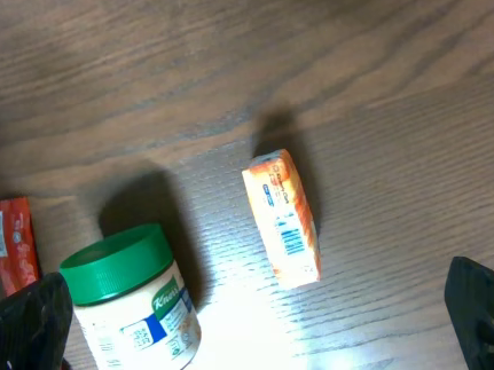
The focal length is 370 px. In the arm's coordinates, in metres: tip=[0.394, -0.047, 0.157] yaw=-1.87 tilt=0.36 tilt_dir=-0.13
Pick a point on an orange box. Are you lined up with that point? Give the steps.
Orange box: at (283, 217)
Spot straight below the gripper: (261, 209)
Offset right in the picture ≈ 0.013 m
Offset up in the picture ≈ -0.004 m
Picture right, in the arm's axes = (cos(yaw), sin(yaw)) = (cos(-1.87), sin(-1.87)) = (-0.295, -0.956)
Picture up, in the arm's axes = (-sin(yaw), cos(yaw)) = (0.956, -0.295)
Move = offset right × picture right + offset up × picture up = 0.013 × (-0.295, -0.956) + (-0.004) × (0.956, -0.295) = (-0.008, -0.011) m
Target = tip + move = (0.394, -0.047) + (-0.008, -0.011) = (0.386, -0.058) m
Length of the move = √((-0.008)² + (-0.011)²) = 0.014 m
Lined up (within 0.02 m)? 0.014 < 0.02, so yes
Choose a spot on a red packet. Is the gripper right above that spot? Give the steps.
Red packet: at (6, 214)
Spot straight below the gripper: (261, 209)
Offset right in the picture ≈ -0.185 m
Offset up in the picture ≈ -0.017 m
Picture right, in the arm's axes = (cos(yaw), sin(yaw)) = (cos(-1.87), sin(-1.87)) = (-0.295, -0.956)
Picture up, in the arm's axes = (-sin(yaw), cos(yaw)) = (0.956, -0.295)
Move = offset right × picture right + offset up × picture up = -0.185 × (-0.295, -0.956) + (-0.017) × (0.956, -0.295) = (0.038, 0.182) m
Target = tip + move = (0.394, -0.047) + (0.038, 0.182) = (0.432, 0.135) m
Length of the move = √(0.038² + 0.182²) = 0.186 m
Lined up (within 0.02 m)? 0.186 ≥ 0.02, so no
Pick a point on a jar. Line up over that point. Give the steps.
Jar: at (133, 307)
Spot straight below the gripper: (261, 209)
Offset right in the picture ≈ -0.071 m
Offset up in the picture ≈ -0.056 m
Picture right, in the arm's axes = (cos(yaw), sin(yaw)) = (cos(-1.87), sin(-1.87)) = (-0.295, -0.956)
Picture up, in the arm's axes = (-sin(yaw), cos(yaw)) = (0.956, -0.295)
Move = offset right × picture right + offset up × picture up = -0.071 × (-0.295, -0.956) + (-0.056) × (0.956, -0.295) = (-0.033, 0.084) m
Target = tip + move = (0.394, -0.047) + (-0.033, 0.084) = (0.361, 0.037) m
Length of the move = √((-0.033)² + 0.084²) = 0.090 m
Lined up before the move (within 0.02 m)? 0.090 ≥ 0.02, so no
